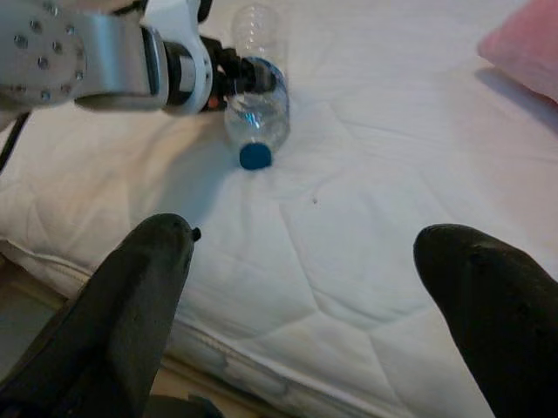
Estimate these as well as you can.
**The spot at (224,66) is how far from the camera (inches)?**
11.4 in

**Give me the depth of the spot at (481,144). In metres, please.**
0.256 m

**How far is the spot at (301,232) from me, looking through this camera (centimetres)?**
26.3 cm

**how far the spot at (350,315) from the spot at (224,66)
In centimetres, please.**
21.6 cm

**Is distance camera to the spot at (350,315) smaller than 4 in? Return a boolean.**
false

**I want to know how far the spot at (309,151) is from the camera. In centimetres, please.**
30.0 cm

